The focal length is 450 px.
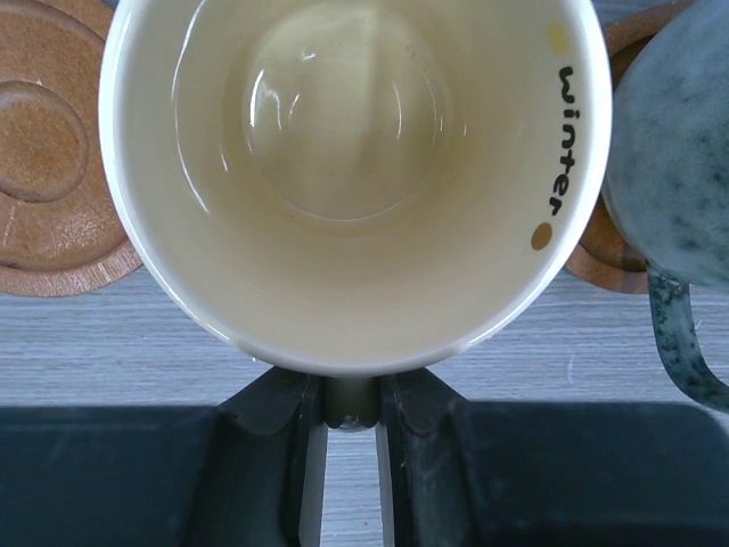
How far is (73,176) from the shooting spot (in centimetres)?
15.9

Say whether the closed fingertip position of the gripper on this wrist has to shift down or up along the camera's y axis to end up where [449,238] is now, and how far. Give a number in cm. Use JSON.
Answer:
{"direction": "up", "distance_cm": 2.8}

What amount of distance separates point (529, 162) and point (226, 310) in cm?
7.1

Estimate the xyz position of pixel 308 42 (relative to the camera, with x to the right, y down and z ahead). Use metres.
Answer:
(-0.015, -0.071, 0.134)

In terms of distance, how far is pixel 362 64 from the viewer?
5.46 inches

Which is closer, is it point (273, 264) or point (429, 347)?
point (429, 347)

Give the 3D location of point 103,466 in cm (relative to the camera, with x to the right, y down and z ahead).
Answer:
(-1.9, 1.4, 3.2)

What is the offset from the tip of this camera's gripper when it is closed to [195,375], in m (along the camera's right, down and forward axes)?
(-0.067, 0.023, 0.041)

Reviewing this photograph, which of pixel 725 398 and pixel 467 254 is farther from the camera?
pixel 725 398

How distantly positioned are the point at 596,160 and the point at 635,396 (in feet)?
0.59

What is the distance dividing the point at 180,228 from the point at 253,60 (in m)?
0.06

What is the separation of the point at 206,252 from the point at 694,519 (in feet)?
0.30

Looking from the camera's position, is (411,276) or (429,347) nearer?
(429,347)

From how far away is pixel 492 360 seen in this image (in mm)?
202

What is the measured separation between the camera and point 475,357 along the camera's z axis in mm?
201

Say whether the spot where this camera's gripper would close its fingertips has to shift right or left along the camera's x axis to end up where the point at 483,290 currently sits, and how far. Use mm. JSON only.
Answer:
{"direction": "right", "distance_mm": 28}

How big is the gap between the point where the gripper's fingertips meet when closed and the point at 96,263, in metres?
0.10

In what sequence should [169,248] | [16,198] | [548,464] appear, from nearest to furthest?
[548,464] < [169,248] < [16,198]

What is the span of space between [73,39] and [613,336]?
243mm

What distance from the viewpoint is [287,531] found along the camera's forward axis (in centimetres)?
6.9

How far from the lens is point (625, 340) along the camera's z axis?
0.21m

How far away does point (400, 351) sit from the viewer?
0.293 feet

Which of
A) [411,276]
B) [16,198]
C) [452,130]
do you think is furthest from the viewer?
[16,198]

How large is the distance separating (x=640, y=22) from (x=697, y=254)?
9.2cm

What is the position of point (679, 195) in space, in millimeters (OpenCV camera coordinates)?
(87, -22, 119)

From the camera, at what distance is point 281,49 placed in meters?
0.13

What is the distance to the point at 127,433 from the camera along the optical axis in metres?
0.03
